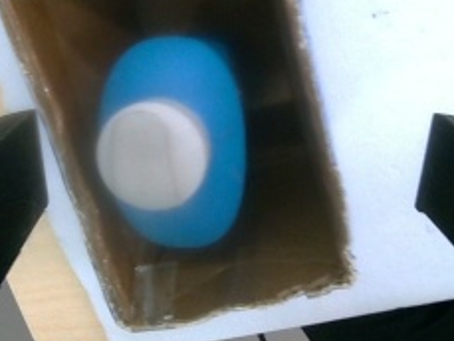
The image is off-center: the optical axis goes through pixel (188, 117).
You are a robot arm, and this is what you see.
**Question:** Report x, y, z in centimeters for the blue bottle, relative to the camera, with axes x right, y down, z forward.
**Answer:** -0.5, 0.6, 12.0

